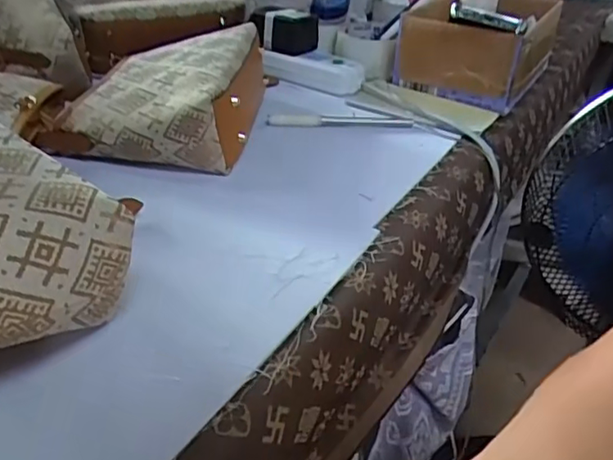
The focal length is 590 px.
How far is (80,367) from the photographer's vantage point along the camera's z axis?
1.093 feet

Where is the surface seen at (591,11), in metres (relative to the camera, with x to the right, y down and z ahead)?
(0.470, -0.361, 0.973)

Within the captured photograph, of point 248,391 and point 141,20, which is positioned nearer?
point 248,391

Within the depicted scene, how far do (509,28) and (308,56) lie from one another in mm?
228

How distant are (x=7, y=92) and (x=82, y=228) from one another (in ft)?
0.895

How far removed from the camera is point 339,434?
0.429 meters

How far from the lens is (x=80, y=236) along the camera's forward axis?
305 mm

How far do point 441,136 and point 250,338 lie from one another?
32.8 cm

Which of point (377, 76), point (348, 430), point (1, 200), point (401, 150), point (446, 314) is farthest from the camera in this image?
point (377, 76)

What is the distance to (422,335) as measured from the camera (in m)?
0.496

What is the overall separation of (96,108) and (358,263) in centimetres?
27.6

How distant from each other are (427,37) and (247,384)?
0.441 m

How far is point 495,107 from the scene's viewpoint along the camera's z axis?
2.036 feet

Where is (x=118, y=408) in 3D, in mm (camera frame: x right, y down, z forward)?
(-99, 94, 311)

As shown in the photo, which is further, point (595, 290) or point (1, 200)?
point (595, 290)

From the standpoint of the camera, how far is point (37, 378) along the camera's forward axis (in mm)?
324

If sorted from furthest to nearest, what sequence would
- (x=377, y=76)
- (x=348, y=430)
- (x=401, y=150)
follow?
(x=377, y=76) > (x=401, y=150) > (x=348, y=430)

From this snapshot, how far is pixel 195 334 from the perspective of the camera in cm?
35.4

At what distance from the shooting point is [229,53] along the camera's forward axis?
55.7 cm

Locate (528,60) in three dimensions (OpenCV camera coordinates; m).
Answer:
(0.232, -0.178, 0.617)

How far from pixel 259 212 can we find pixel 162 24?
1.171 feet

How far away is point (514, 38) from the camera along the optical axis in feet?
1.962

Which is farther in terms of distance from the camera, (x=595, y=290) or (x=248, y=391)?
(x=595, y=290)
